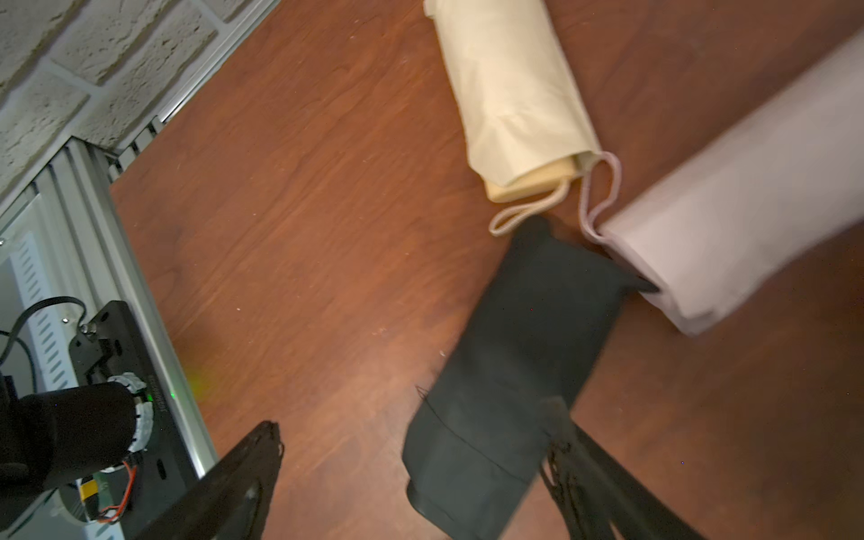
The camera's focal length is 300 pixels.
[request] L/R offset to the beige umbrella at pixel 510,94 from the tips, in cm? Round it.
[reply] right: 5
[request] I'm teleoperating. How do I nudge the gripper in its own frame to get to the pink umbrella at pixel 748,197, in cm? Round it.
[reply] right: 15 / up: 5 / forward: 8
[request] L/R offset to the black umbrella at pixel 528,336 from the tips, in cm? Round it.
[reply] right: 6
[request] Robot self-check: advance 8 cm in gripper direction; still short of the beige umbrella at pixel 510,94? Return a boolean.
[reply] true
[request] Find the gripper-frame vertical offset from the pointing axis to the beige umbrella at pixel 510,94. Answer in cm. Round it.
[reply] up: 9
